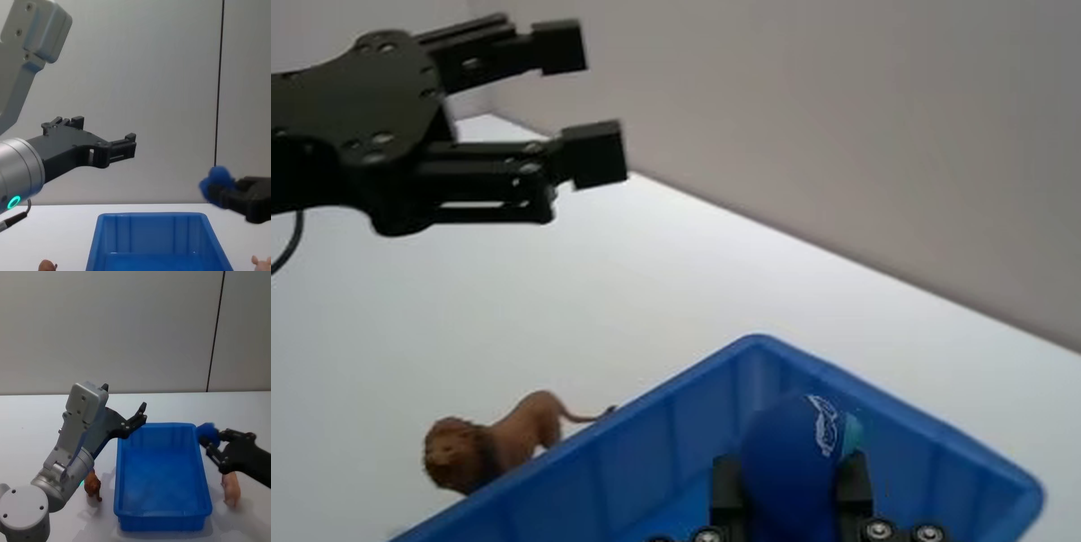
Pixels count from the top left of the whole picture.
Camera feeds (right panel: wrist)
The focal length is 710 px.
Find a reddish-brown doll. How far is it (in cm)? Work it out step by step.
Position in the image: (503, 436)
Edge pixels: (426, 473), (557, 398)
Apparent size = sqrt((557 - 426)^2 + (473 - 398)^2) = 151 px
Real size ≈ 8.0 cm
Depth = focal length * real size / apparent size = 710 * 8.0 / 151 = 37.6 cm
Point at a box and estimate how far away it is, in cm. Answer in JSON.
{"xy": [600, 467], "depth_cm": 33.8}
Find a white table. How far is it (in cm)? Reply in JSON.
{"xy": [665, 269], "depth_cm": 61.0}
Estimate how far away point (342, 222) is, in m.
0.68
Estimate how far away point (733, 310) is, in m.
0.56
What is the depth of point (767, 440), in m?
0.16
